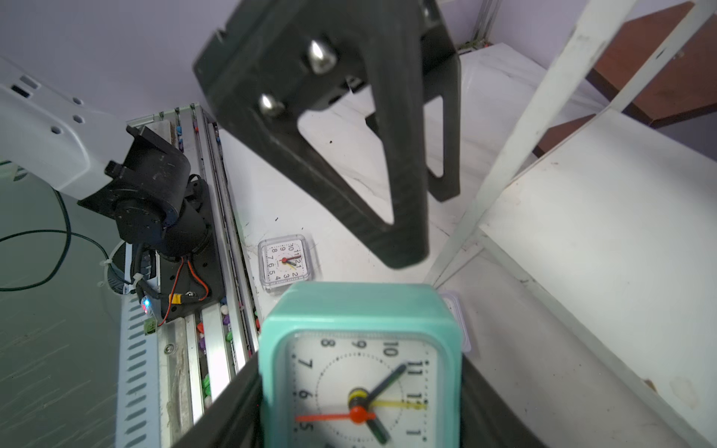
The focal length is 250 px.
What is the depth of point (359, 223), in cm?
8.4
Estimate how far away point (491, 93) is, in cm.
52.9
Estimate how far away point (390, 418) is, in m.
0.07
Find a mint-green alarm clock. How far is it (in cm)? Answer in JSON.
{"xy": [359, 353], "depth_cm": 7.2}
